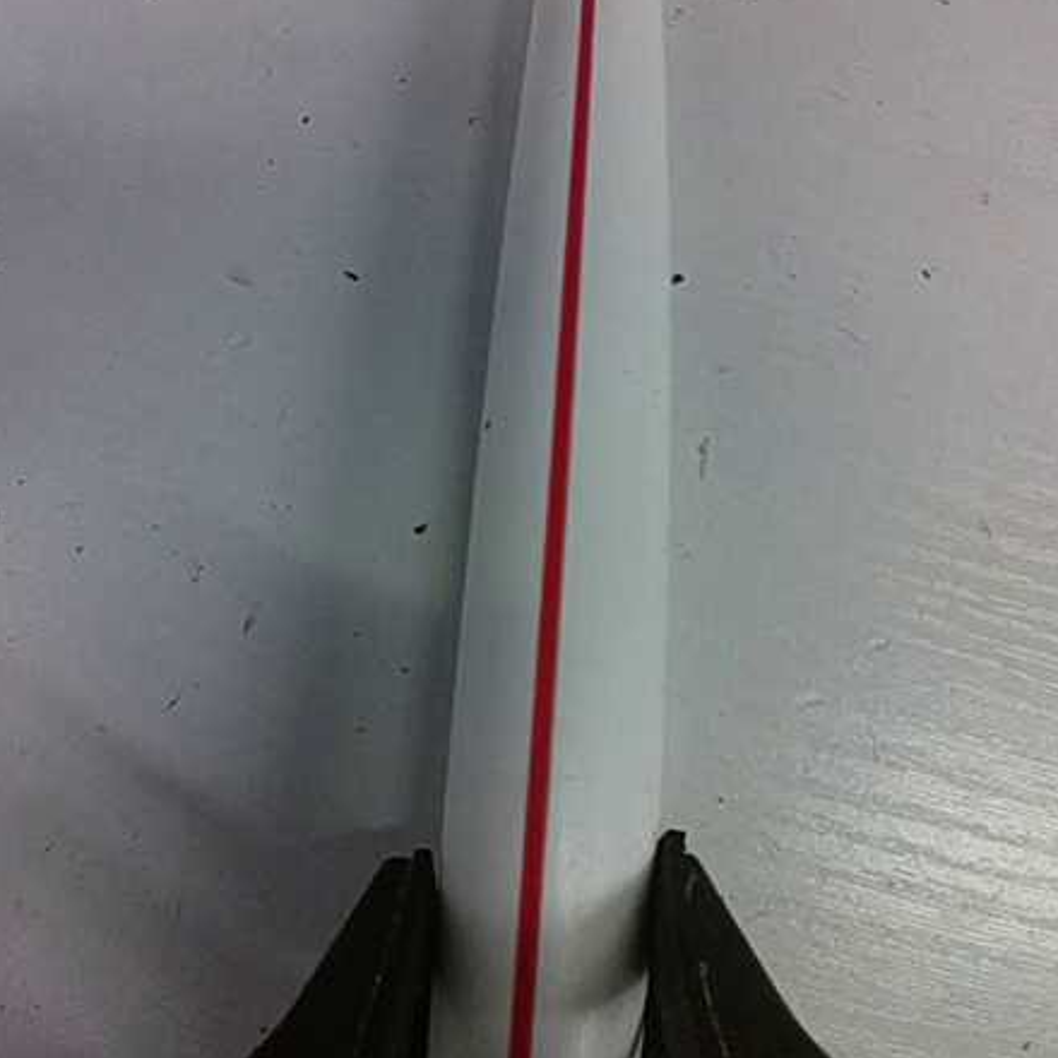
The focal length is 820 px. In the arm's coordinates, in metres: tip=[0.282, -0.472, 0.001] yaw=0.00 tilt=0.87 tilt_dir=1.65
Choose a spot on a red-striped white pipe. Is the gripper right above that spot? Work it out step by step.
Red-striped white pipe: pixel (551, 821)
Spot straight below the gripper: (547, 885)
Error right in the picture ~ 0.002 m
Error up in the picture ~ 0.009 m
Picture right, in the arm's axes = (cos(yaw), sin(yaw)) = (cos(0.00), sin(0.00)) = (1.000, 0.000)
Picture up, in the arm's axes = (-sin(yaw), cos(yaw)) = (0.000, 1.000)
Move = error right * picture right + error up * picture up = 0.002 * (1.000, 0.000) + 0.009 * (0.000, 1.000) = (0.002, 0.009) m
New position = tip + move = (0.282, -0.472) + (0.002, 0.009) = (0.284, -0.463) m
Distance to move = sqrt(0.002**2 + 0.009**2) = 0.009 m
Lined up (within 0.02 m)? 0.009 < 0.02, so yes
